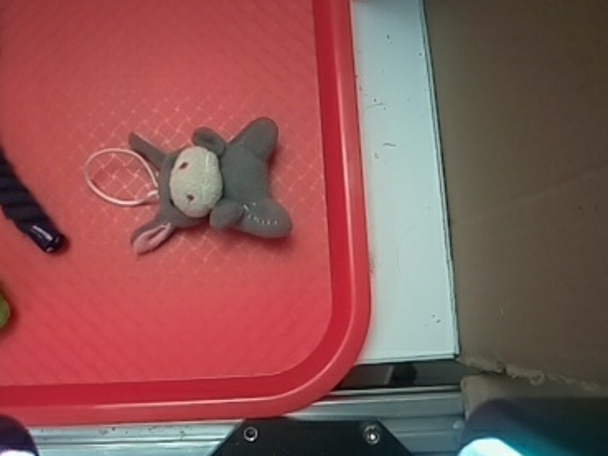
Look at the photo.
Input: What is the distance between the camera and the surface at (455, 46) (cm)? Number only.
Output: 28.1
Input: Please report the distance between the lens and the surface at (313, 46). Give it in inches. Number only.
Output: 12.1
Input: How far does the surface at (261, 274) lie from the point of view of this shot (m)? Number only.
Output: 0.290
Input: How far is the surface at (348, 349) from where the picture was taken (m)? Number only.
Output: 0.280
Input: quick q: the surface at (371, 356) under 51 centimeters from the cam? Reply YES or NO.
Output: YES.
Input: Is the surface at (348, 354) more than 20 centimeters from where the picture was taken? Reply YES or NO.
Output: YES.
